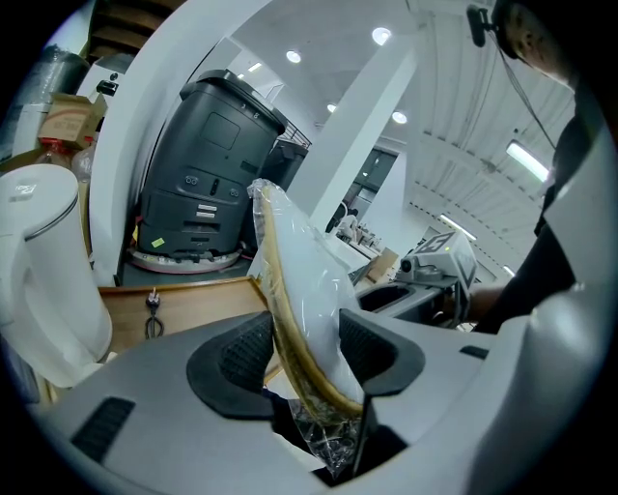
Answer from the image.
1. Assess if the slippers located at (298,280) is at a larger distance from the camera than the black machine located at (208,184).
no
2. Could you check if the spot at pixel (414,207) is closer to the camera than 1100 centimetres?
yes
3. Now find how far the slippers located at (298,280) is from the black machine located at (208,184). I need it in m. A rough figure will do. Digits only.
0.74
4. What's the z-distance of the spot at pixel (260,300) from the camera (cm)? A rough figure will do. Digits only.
42
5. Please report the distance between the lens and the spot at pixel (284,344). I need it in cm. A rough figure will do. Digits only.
9
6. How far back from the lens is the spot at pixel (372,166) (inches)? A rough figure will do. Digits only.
225
